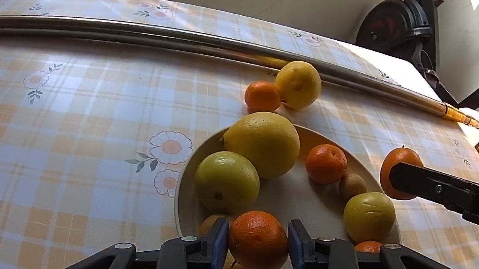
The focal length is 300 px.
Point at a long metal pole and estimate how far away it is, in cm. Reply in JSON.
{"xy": [141, 37], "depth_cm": 32.7}
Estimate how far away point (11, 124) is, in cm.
20.3
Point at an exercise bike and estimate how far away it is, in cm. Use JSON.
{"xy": [404, 27], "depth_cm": 111.1}
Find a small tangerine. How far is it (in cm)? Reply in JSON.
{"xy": [262, 96], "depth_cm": 31.2}
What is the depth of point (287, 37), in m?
0.508
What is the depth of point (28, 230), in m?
0.159
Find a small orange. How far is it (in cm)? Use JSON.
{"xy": [258, 241], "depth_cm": 12.4}
